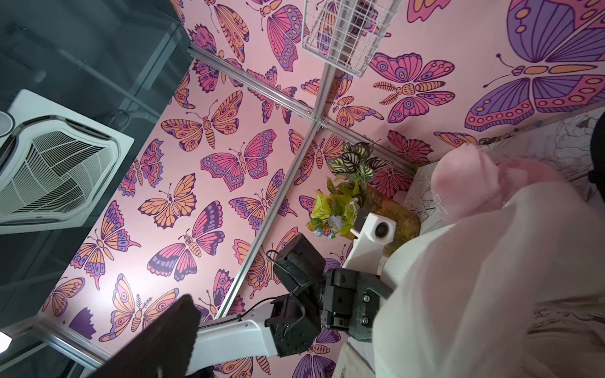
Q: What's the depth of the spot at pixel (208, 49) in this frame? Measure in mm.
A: ~799 millimetres.
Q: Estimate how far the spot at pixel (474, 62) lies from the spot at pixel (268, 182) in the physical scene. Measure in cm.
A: ~61.9 centimetres.
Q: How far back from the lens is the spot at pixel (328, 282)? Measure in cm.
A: ~26.6 centimetres.
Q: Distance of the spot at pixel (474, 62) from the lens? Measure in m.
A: ~0.370 metres.
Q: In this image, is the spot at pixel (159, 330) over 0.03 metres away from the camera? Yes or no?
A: Yes.
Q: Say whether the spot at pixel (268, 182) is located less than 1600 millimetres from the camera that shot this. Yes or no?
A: Yes.
